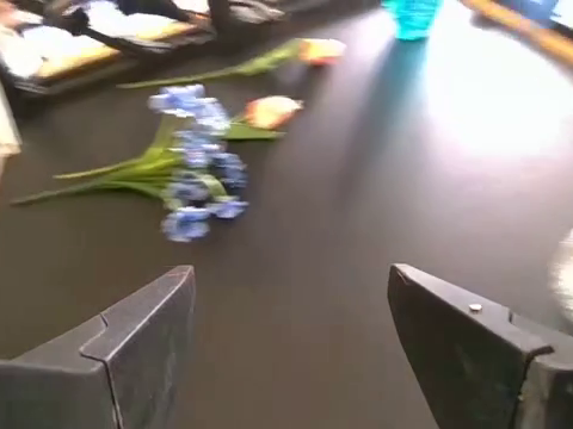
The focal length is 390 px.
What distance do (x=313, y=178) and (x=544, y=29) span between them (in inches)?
14.80

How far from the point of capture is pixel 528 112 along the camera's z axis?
42.9cm

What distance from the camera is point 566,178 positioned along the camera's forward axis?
0.366 metres

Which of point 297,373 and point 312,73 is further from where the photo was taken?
point 312,73

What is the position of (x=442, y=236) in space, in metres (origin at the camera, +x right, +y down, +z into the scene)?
(0.135, 0.019, 0.346)

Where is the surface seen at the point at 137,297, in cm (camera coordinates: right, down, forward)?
(-3.2, 1.8, 8.0)

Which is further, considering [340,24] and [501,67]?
[340,24]

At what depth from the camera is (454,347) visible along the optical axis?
0.259 feet

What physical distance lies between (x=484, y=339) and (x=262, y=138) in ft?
1.373

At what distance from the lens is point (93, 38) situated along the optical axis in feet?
1.897

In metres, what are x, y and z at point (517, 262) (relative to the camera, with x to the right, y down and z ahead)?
(0.184, 0.039, 0.320)

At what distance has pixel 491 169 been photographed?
38.6cm

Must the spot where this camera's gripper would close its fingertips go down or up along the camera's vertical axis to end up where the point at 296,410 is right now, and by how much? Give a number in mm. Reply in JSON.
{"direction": "down", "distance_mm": 119}

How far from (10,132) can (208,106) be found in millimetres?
368

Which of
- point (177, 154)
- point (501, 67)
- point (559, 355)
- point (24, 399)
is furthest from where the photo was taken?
point (501, 67)

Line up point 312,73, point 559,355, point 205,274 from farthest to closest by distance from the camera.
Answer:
point 312,73, point 205,274, point 559,355

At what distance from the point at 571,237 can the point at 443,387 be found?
315mm

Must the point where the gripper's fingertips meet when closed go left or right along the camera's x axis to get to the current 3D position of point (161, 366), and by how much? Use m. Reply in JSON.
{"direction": "left", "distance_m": 0.029}

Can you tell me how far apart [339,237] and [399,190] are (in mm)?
81

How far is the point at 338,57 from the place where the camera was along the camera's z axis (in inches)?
22.02

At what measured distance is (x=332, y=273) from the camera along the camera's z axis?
0.337m

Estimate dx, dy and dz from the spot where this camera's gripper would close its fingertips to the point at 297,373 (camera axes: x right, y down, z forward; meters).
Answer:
(0.005, 0.099, 0.178)

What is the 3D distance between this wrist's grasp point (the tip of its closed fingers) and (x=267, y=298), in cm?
22.8

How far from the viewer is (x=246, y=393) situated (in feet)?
0.928

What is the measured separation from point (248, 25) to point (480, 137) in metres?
0.405

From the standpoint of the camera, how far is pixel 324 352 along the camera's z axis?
0.969 ft

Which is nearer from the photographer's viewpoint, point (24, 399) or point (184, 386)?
point (24, 399)
